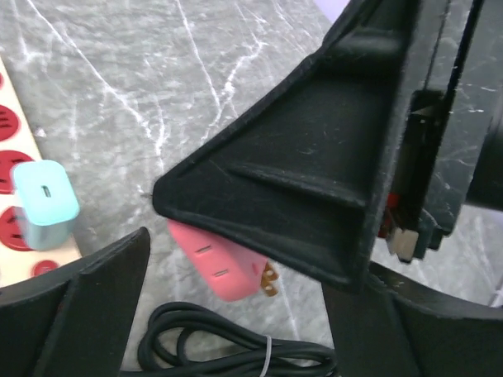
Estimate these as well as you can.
Question: If the pink plug located at (234,270) were perfectly sharp in this shot, would any blur on the beige power strip located at (19,264) come from it being in front of the focus or behind the focus?
Answer: behind the focus

Question: Looking through the camera, which side of the pink plug located at (234,270) does the beige power strip located at (19,264) not sit on, left or right?
Answer: right

Question: If this picture were projected onto a translucent screen, which side would the beige power strip located at (19,264) be on for someone watching from behind it: left or right?
Answer: right

